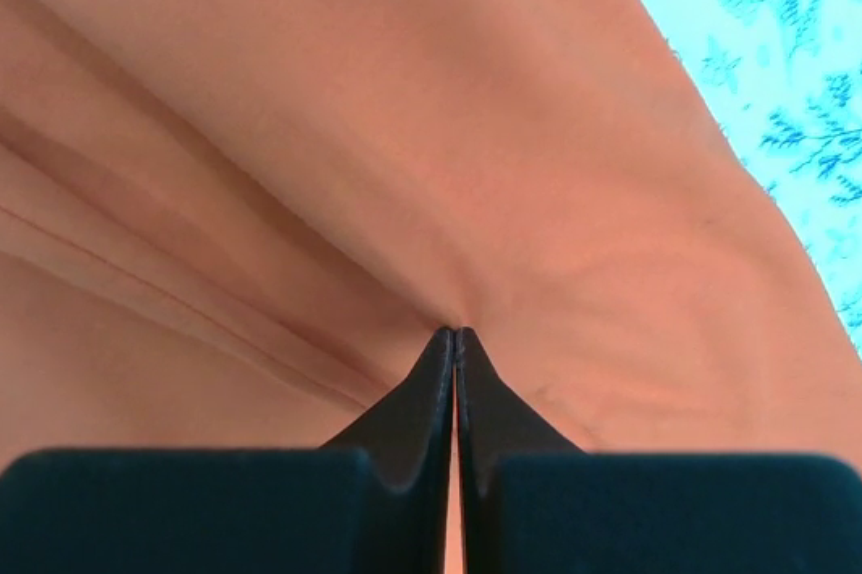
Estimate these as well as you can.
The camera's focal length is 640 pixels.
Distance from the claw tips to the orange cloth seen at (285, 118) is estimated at 6 centimeters.
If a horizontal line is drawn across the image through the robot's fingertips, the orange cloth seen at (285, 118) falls above it.
